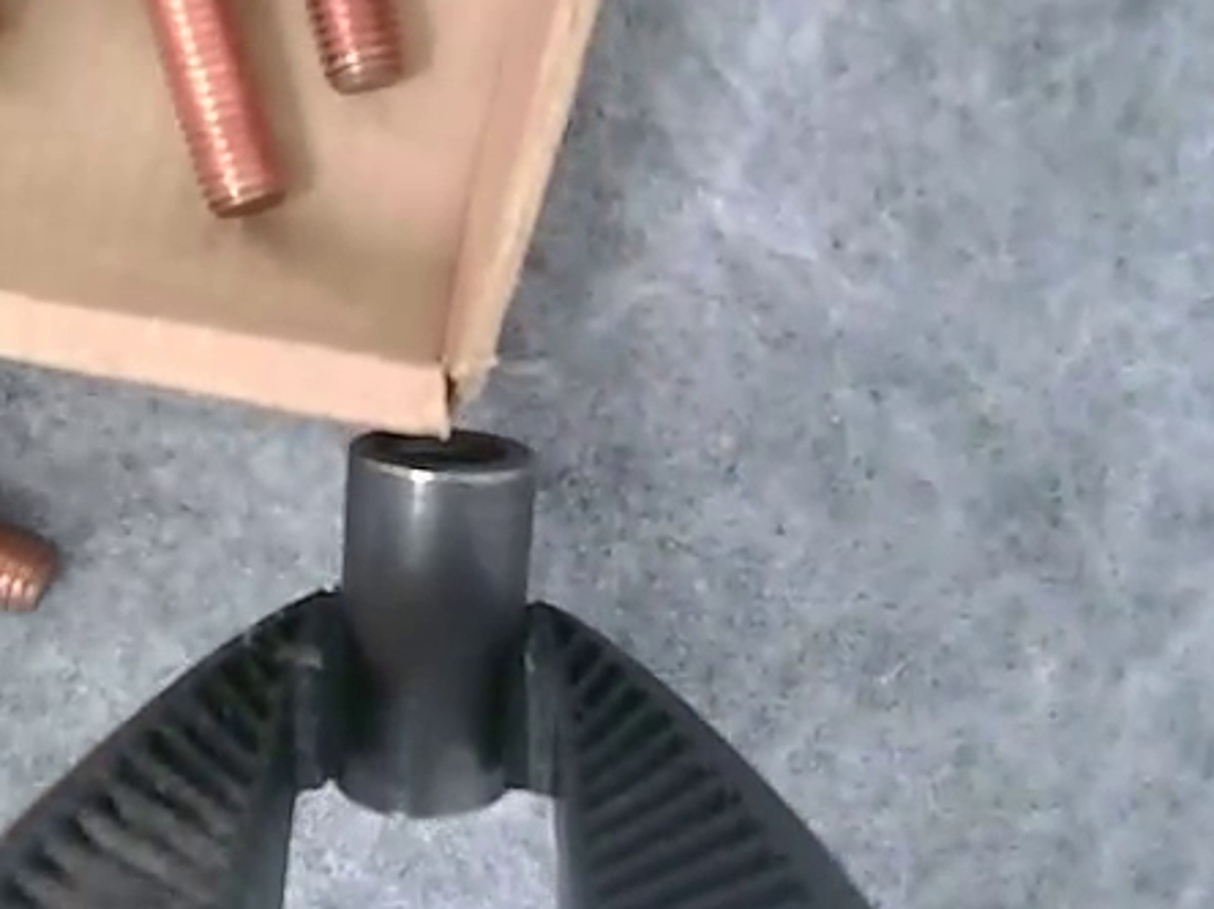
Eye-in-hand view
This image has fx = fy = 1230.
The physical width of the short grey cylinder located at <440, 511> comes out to 17 mm.
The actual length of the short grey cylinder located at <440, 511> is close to 36 mm.
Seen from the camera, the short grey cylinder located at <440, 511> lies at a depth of 114 mm.
